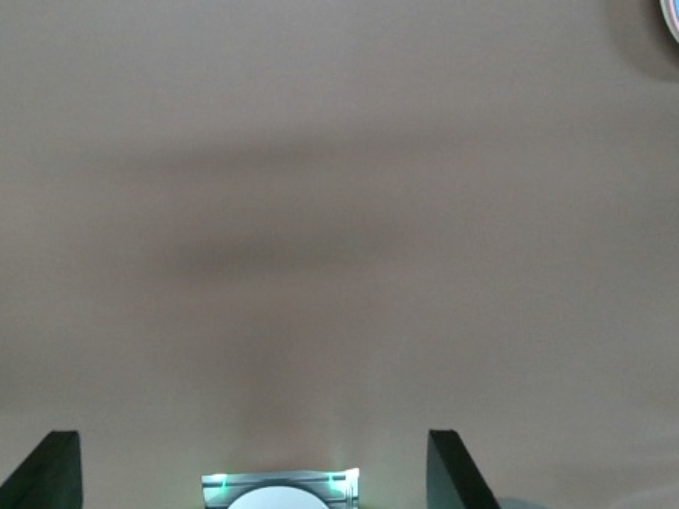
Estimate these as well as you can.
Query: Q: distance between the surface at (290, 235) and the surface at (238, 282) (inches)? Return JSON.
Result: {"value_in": 3.0}
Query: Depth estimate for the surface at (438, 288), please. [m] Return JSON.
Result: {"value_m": 0.651}
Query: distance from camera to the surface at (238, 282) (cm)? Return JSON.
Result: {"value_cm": 62.6}
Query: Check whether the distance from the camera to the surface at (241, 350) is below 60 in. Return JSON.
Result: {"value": true}
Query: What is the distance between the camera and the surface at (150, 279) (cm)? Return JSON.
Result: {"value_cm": 61.6}
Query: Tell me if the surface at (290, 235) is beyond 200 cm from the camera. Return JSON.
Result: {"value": false}
